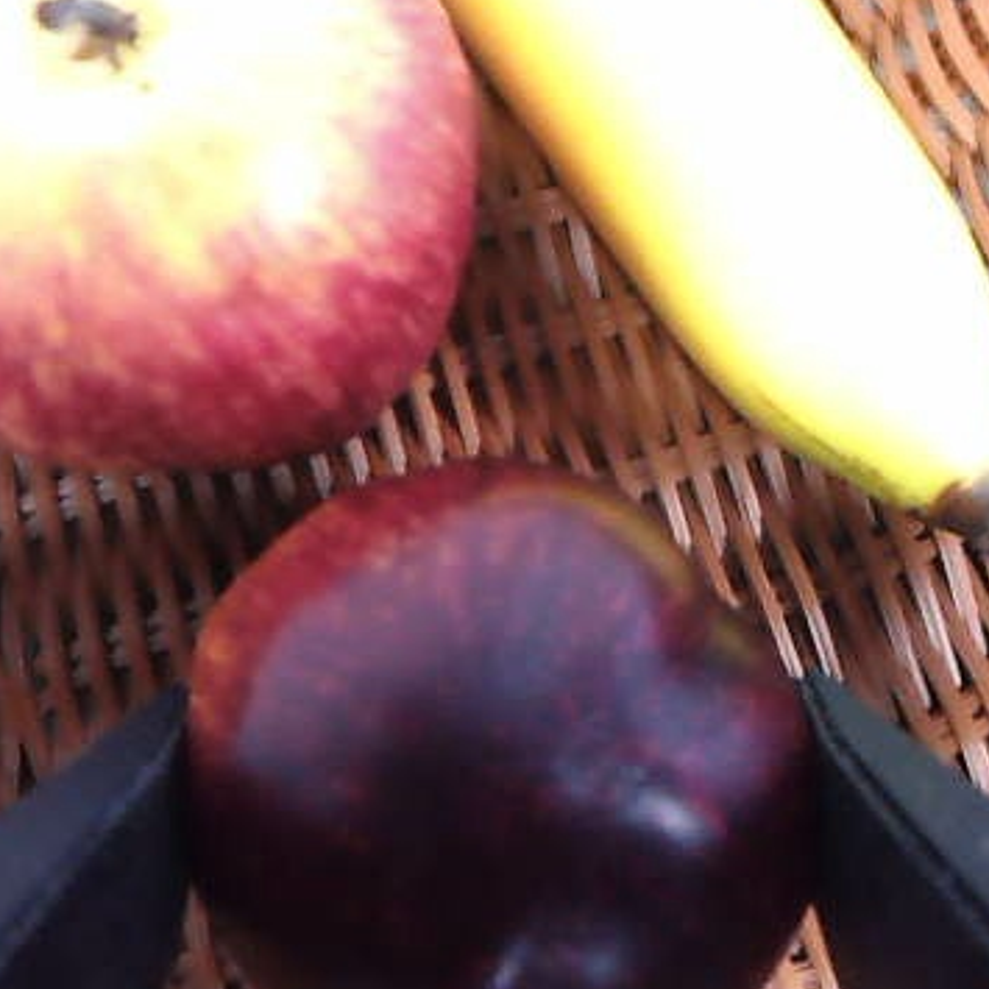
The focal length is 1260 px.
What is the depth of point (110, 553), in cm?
17.4
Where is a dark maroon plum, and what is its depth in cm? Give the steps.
Position in the image: (502, 770)
Endpoints: (193, 770), (812, 770)
Apparent size = 812 − 193 = 619 px
Physical size ≈ 5.2 cm
Depth = focal length × physical size / apparent size = 1260 × 5.2 / 619 = 10.6 cm
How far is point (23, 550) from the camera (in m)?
0.17
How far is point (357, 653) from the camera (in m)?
0.10
